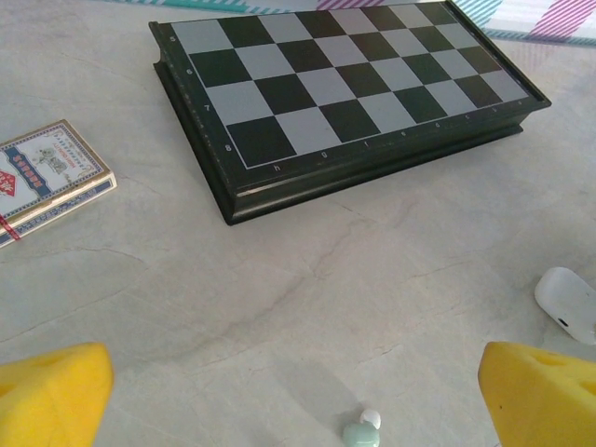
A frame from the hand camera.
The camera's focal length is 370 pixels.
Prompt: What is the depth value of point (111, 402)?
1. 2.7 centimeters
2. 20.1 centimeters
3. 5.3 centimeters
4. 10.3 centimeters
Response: 2. 20.1 centimeters

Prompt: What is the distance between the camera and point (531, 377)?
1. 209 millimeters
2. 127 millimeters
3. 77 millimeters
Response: 3. 77 millimeters

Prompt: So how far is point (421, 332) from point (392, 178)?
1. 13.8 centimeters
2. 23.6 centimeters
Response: 1. 13.8 centimeters

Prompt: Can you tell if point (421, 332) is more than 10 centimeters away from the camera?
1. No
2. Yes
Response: 2. Yes

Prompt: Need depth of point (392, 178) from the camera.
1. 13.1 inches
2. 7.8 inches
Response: 1. 13.1 inches

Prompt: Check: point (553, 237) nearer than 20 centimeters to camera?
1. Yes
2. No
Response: 2. No

